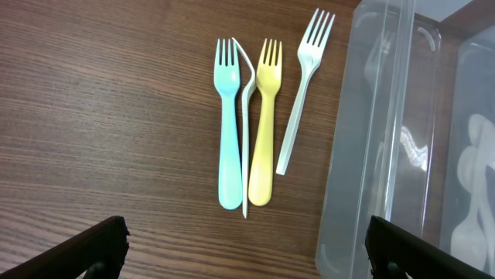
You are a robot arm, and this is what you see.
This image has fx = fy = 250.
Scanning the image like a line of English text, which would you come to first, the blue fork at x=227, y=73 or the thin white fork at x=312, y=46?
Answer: The blue fork
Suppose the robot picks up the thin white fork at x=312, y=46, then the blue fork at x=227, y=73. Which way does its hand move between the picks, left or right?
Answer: Left
